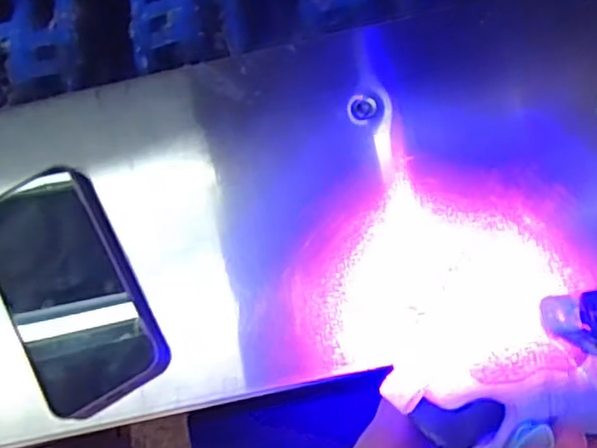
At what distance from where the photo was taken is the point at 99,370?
43.1 cm

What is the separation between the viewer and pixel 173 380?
441 mm

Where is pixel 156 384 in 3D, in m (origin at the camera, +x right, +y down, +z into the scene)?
(-0.091, 0.106, 0.439)

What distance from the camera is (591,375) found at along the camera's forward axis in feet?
0.74

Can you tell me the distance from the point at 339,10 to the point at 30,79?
10.33 inches

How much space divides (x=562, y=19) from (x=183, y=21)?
1.003 ft

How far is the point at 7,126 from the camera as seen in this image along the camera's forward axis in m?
0.49

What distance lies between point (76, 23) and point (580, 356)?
1.632 feet

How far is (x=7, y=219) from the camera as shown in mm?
471

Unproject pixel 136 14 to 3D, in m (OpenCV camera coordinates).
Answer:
(-0.131, -0.176, 0.548)

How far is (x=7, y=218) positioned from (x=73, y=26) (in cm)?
18.7

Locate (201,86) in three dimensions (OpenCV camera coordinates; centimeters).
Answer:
(-6.8, -10.1, 47.4)

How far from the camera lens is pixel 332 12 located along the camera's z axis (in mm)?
503

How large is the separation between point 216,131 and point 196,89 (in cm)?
3.5

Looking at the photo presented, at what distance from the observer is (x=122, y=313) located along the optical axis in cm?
44.6

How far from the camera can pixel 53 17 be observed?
57.0cm

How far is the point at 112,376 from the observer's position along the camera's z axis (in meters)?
0.43
